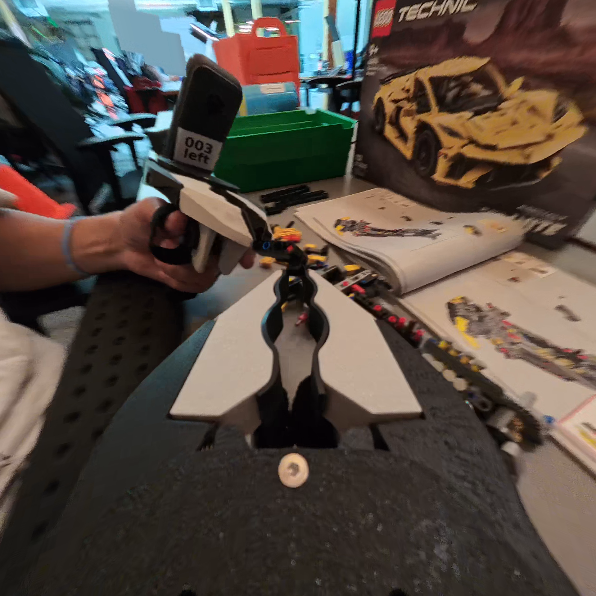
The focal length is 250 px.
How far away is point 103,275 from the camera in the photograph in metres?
0.305

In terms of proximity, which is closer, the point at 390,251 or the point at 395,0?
the point at 390,251

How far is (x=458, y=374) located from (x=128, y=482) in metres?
0.197

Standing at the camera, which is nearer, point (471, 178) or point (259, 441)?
point (259, 441)

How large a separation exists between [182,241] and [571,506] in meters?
0.309

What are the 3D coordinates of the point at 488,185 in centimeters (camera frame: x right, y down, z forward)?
(26.9, -15.9, 35.2)

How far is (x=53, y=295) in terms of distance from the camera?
0.333m

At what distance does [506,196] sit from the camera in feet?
1.120

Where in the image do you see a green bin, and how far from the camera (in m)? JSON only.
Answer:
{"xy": [283, 145], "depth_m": 0.472}

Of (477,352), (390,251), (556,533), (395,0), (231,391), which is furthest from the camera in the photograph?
(395,0)

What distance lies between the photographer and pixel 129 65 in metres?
2.633

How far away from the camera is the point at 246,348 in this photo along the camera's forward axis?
8.3 centimetres

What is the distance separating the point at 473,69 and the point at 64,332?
61.2 cm

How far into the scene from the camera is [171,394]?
0.068m

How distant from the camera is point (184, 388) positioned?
70 mm

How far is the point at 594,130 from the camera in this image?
0.848 feet

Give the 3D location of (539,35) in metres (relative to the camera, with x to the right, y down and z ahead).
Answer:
(0.255, -0.278, 0.265)

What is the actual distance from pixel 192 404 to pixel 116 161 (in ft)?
12.954
